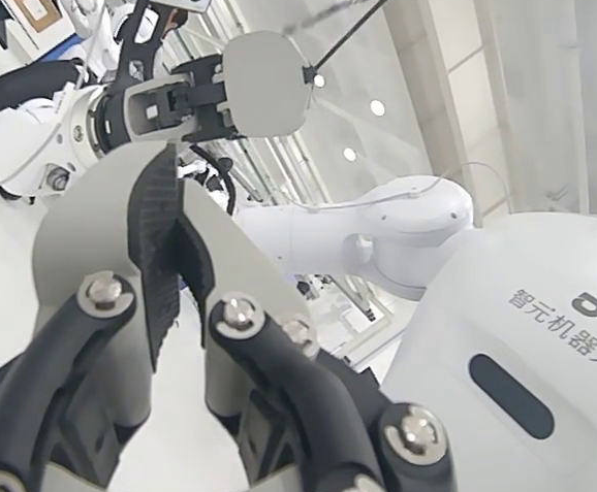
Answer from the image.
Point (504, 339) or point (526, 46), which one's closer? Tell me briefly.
Point (504, 339), I think.

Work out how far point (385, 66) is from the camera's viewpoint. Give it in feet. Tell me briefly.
Its depth is about 17.2 ft.

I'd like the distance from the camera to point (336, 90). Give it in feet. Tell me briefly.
The camera is 18.4 ft from point (336, 90).

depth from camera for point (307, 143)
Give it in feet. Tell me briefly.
Roughly 20.2 ft.

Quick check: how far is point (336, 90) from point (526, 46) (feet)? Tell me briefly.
About 6.5 ft apart.

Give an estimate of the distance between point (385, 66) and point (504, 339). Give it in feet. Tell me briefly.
Somewhere around 17.2 ft.

